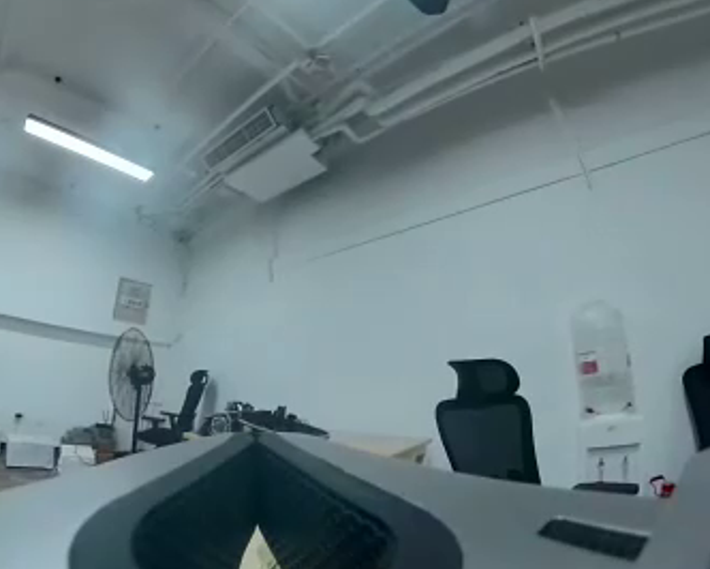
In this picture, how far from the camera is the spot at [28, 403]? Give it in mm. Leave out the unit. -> 2353
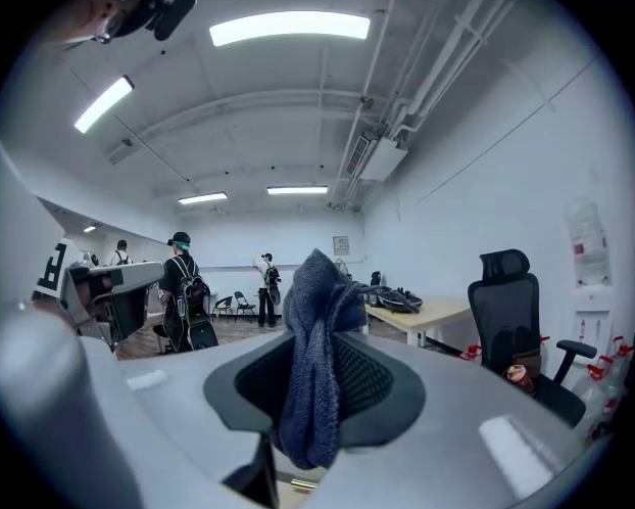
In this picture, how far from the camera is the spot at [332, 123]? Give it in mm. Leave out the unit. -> 2107
